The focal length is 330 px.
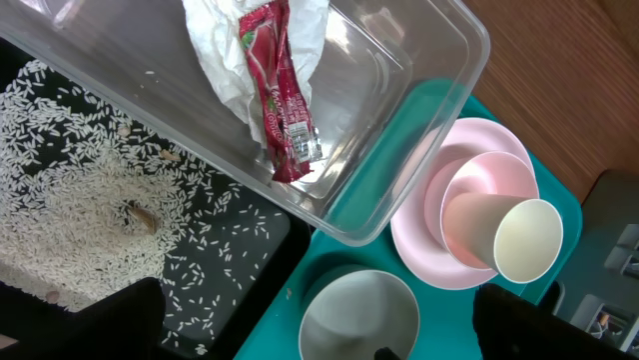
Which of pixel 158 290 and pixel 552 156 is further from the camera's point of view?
pixel 552 156

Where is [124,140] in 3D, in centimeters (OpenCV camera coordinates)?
(-16.3, -3.4, 26.6)

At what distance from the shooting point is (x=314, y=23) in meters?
0.278

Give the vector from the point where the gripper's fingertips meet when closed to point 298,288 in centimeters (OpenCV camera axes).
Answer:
(-2.2, 7.4, 23.1)

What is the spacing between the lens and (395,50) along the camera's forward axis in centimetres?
31.5

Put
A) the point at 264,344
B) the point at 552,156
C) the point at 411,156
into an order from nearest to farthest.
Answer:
1. the point at 411,156
2. the point at 264,344
3. the point at 552,156

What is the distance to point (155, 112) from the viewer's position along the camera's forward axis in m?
0.266

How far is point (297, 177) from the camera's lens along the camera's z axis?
0.262 meters

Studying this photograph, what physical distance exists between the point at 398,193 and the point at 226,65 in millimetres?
163

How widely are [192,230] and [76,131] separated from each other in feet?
0.396

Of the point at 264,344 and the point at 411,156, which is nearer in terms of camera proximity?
the point at 411,156

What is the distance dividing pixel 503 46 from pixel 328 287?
1.063ft

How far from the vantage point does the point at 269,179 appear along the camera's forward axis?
0.304m

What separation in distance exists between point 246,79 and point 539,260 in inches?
11.75

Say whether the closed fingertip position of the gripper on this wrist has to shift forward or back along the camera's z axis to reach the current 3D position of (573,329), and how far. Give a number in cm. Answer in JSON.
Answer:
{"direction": "back", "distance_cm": 3.0}

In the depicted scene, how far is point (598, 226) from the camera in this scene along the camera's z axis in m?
0.396

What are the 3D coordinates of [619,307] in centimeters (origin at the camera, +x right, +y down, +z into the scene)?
(31.9, 13.4, 34.3)

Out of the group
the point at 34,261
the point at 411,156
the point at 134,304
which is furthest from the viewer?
the point at 34,261

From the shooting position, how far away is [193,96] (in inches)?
10.93

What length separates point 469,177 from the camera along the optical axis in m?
0.359

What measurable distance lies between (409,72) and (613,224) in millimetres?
314

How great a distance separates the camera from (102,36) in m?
0.254

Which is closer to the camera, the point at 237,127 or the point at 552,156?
the point at 237,127

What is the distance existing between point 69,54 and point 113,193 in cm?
11.0

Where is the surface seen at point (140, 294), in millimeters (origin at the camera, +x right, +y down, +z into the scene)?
(-47, 29, 83)

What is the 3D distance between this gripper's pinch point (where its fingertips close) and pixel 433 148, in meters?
0.168

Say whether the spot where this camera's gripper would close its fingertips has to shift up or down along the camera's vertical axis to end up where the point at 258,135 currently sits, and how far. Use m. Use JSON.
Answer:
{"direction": "up", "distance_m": 0.072}
